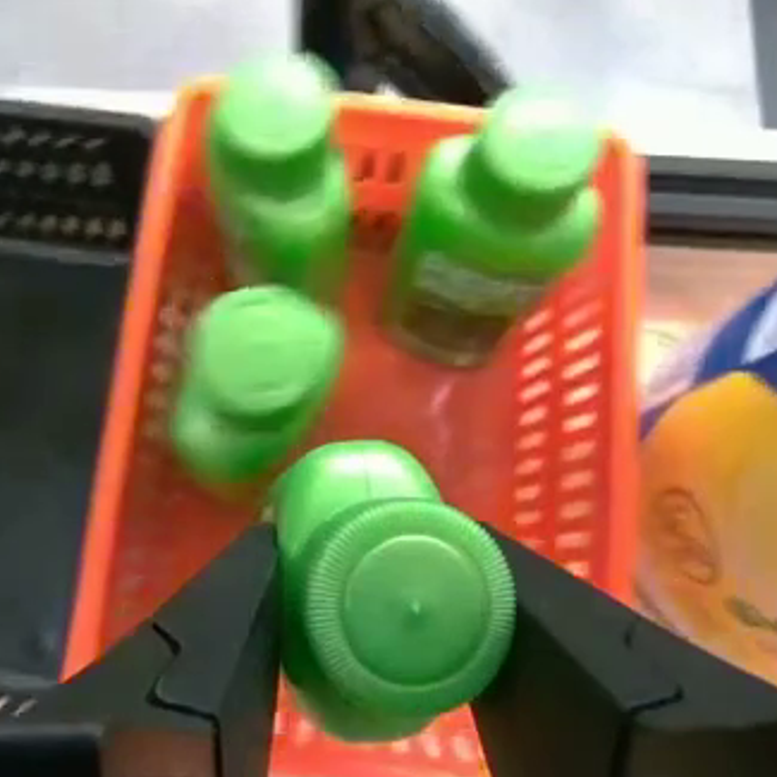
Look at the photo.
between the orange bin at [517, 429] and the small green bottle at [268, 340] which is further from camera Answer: The orange bin.
